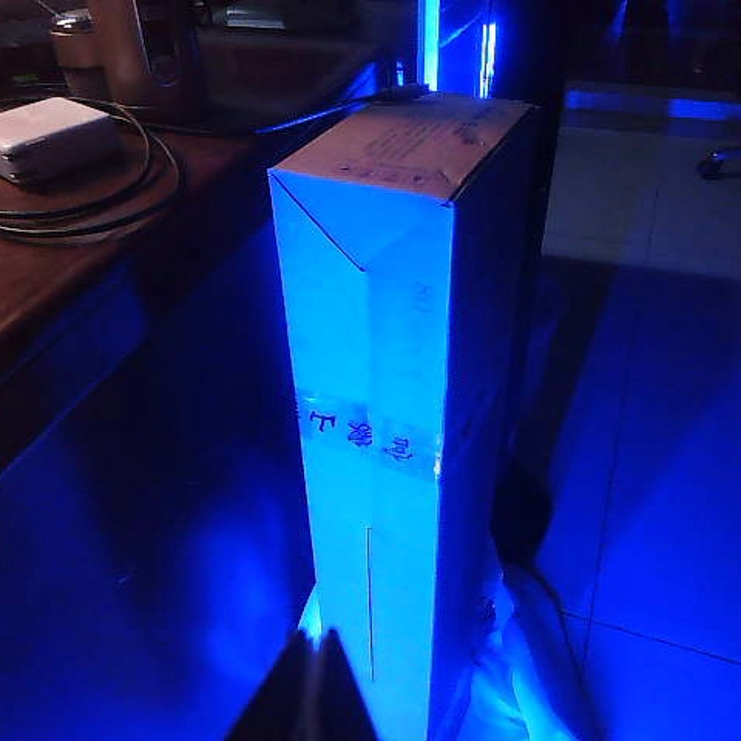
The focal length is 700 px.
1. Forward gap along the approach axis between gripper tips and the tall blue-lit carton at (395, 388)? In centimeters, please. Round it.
31cm
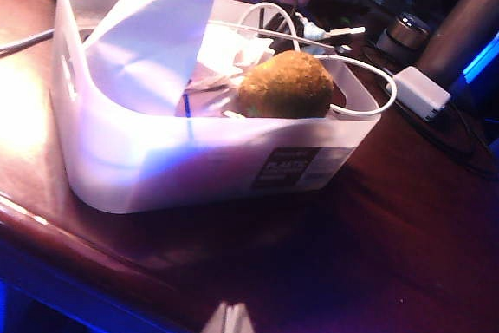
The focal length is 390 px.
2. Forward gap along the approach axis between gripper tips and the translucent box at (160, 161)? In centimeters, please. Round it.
13cm
